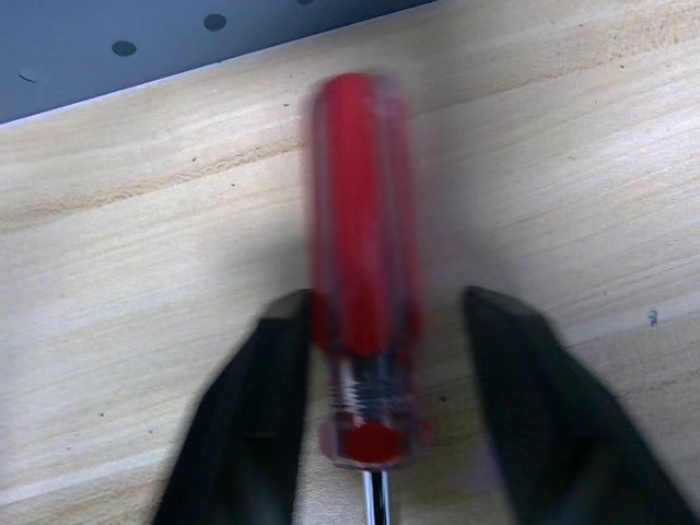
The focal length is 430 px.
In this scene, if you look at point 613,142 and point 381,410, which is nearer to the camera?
point 381,410

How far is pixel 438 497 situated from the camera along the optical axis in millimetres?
96

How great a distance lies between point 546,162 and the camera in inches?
4.60

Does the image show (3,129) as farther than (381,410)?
Yes

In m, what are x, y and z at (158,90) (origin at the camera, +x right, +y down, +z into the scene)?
(-0.060, -0.055, 0.133)

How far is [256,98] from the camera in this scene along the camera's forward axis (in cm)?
12.8

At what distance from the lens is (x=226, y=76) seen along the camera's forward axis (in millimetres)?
132

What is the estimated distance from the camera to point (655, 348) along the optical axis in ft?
0.34

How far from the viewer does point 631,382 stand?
0.338 feet

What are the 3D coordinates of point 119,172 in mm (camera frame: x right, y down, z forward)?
(-69, -28, 128)

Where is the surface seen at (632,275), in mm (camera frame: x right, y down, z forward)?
(73, 3, 108)

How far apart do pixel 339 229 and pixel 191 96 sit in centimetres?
7.0

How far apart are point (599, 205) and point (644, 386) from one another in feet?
0.15

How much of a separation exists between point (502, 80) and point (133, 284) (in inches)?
4.75

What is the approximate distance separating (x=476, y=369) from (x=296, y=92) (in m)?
0.09

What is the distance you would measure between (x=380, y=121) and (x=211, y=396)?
76mm

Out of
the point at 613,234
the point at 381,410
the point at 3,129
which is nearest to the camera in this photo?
the point at 381,410

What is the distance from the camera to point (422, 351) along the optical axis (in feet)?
0.34

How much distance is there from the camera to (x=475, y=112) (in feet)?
0.40

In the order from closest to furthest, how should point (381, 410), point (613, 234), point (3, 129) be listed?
point (381, 410)
point (613, 234)
point (3, 129)

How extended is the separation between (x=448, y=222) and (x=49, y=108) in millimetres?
128

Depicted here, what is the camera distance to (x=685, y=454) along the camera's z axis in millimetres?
99

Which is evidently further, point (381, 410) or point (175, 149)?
point (175, 149)
